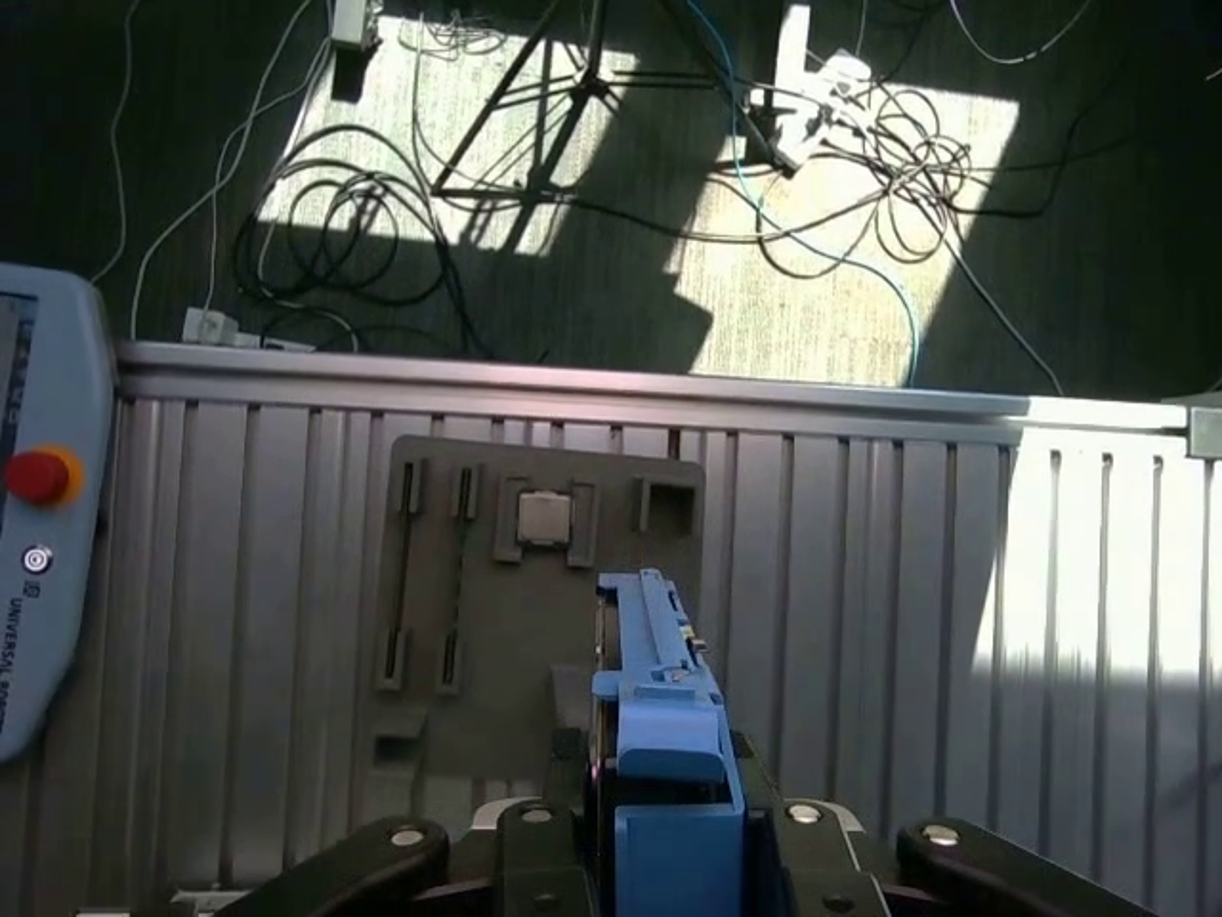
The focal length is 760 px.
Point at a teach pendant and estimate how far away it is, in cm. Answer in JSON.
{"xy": [41, 516], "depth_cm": 44.3}
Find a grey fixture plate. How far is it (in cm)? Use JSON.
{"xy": [478, 575], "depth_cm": 49.1}
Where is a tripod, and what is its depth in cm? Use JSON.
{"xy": [590, 85], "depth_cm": 137.9}
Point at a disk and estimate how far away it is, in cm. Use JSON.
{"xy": [653, 696], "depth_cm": 12.6}
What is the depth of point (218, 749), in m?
0.486
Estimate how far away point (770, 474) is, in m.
0.524
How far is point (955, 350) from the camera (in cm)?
143.8
